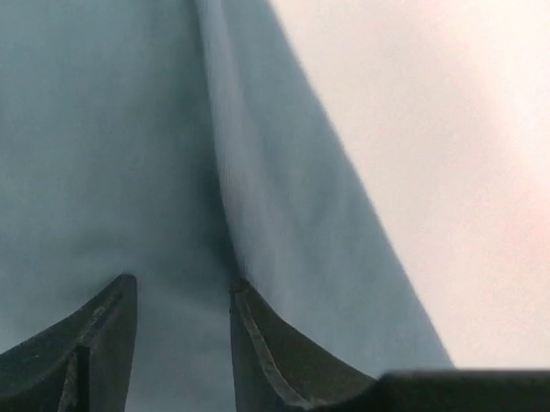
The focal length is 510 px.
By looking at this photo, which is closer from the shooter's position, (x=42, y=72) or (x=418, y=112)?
(x=42, y=72)

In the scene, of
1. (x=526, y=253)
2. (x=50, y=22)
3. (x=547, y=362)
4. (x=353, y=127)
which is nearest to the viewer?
(x=50, y=22)

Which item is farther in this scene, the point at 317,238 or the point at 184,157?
the point at 317,238

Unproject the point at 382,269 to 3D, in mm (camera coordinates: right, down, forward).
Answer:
(38, 23, 192)

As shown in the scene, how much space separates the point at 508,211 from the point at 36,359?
0.189 m

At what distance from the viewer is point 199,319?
0.529 feet

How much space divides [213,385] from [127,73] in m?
0.107

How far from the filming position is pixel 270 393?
0.065 meters

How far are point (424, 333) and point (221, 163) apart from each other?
117mm

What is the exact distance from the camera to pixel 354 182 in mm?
175

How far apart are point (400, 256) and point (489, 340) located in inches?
2.88

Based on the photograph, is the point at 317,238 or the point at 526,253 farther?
the point at 526,253

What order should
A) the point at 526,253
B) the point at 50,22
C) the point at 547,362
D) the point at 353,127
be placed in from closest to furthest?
the point at 50,22
the point at 353,127
the point at 526,253
the point at 547,362

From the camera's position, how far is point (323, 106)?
16.1cm

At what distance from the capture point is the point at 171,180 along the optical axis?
14.4 centimetres

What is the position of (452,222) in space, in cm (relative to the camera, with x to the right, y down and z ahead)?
(6.6, 0.7, 20.1)

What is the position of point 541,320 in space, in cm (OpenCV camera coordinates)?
(11.9, 5.2, 24.6)

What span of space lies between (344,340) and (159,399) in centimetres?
7.2

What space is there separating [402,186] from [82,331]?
126mm

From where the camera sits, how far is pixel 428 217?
0.195 m

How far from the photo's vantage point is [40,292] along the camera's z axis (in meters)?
0.134

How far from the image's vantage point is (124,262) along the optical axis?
5.65 inches

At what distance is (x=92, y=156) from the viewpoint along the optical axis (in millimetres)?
131
